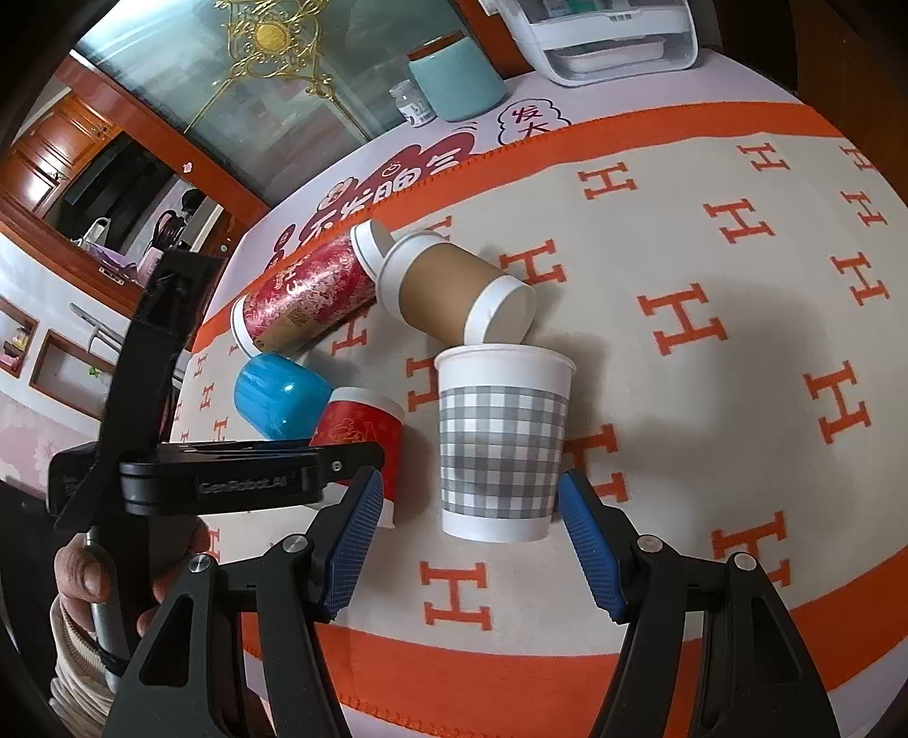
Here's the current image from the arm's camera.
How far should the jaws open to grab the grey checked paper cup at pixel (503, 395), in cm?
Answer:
Somewhere near 5.8 cm.
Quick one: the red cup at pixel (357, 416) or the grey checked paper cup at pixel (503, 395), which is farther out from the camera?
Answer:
The red cup lies farther out.
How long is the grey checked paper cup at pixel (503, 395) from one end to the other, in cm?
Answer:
My estimate is 8.7 cm.
